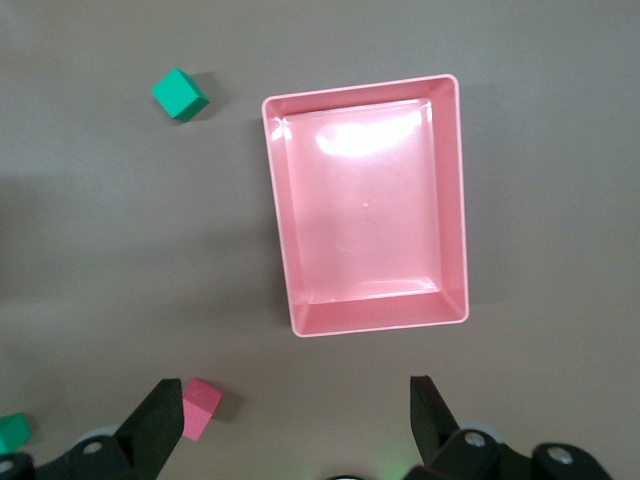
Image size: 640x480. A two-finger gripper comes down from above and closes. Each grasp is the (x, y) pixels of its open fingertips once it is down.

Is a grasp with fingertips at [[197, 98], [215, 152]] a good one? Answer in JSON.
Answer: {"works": false, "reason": "finger_hits_object"}

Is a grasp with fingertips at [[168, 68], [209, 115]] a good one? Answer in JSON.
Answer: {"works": true}

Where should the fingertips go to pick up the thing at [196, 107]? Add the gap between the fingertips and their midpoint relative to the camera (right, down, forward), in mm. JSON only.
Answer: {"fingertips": [[162, 113], [200, 74]], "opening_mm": 80, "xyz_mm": [-203, -213, 556]}

